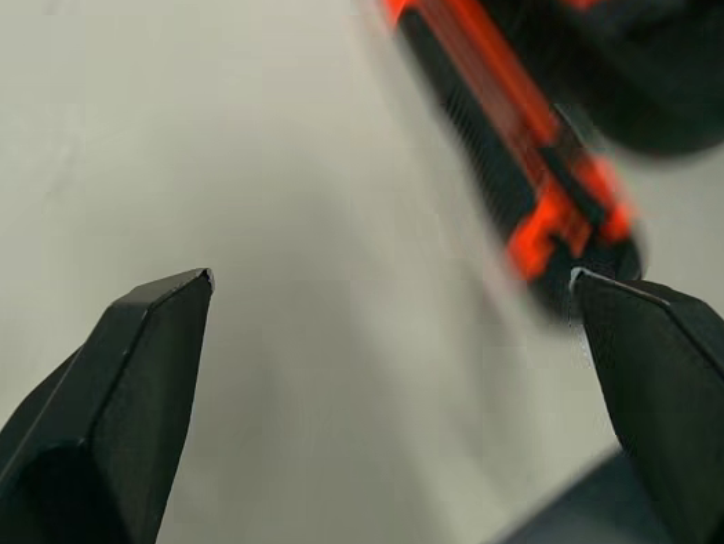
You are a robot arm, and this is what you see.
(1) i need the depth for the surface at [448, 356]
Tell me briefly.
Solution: Close to 14.7 centimetres.
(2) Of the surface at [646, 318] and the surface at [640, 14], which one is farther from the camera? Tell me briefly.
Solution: the surface at [640, 14]
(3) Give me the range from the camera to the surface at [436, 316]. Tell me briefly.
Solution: Approximately 15.0 centimetres.
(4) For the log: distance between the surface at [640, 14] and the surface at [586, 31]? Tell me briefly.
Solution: Somewhere around 3.6 centimetres.
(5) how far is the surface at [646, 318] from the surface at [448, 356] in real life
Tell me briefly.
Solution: It comes to 7.2 centimetres.
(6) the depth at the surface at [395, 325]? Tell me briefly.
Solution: That's 14.8 centimetres.
